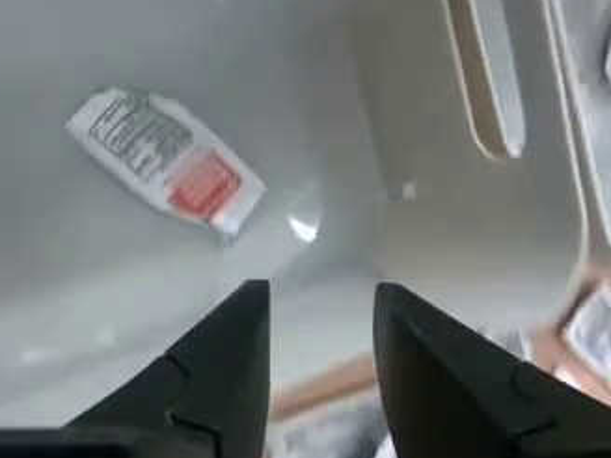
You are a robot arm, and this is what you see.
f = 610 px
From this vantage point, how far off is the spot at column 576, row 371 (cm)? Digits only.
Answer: 27.3
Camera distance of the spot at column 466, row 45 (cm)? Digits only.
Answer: 16.9
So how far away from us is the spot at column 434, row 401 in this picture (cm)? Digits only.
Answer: 7.7
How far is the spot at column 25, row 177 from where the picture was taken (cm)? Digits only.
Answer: 17.3
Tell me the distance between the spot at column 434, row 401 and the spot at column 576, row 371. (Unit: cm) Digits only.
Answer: 22.6
